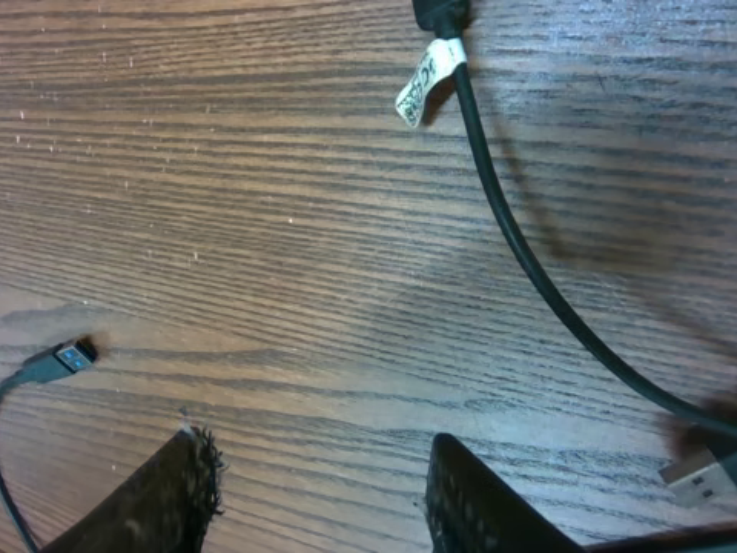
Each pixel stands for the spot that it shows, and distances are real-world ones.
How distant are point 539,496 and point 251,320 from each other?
0.107m

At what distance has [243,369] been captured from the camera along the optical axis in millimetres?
182

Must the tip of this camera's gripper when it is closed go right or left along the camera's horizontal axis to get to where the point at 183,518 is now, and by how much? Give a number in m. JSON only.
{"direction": "left", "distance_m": 0.019}

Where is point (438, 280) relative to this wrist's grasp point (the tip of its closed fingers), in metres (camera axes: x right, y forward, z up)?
(0.028, 0.051, 0.033)

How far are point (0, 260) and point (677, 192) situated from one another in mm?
264

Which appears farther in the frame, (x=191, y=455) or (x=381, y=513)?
(x=381, y=513)

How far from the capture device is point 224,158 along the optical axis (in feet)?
0.528

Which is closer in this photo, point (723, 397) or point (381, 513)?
point (723, 397)

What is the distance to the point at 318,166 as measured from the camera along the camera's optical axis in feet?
0.491

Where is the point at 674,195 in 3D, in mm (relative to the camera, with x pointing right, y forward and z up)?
(70, 120, 19)

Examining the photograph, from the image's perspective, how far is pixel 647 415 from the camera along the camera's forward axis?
13.5cm

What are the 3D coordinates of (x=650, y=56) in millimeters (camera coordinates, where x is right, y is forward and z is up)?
(62, 114, 49)

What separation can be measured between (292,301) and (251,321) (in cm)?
2.0

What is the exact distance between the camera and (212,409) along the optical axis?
193 mm

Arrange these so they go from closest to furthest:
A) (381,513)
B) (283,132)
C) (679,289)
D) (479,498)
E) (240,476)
(479,498) < (679,289) < (283,132) < (381,513) < (240,476)

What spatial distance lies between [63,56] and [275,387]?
0.478ft

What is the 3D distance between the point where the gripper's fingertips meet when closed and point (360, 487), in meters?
0.091

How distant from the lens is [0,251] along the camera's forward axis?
0.714 ft

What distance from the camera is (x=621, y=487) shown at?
14.2 cm

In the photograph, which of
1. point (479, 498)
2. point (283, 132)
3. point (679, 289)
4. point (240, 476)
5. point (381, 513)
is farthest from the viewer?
point (240, 476)

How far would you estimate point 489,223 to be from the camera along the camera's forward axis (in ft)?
0.448

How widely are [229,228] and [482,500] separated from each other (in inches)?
4.96

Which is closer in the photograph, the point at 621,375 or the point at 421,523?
the point at 621,375

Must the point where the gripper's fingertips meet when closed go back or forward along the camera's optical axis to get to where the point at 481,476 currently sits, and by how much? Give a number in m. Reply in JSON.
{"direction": "back", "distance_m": 0.019}

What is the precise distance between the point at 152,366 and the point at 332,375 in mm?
83

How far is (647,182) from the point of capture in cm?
12.1

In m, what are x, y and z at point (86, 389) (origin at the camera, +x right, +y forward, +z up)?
(-0.131, 0.220, -0.052)
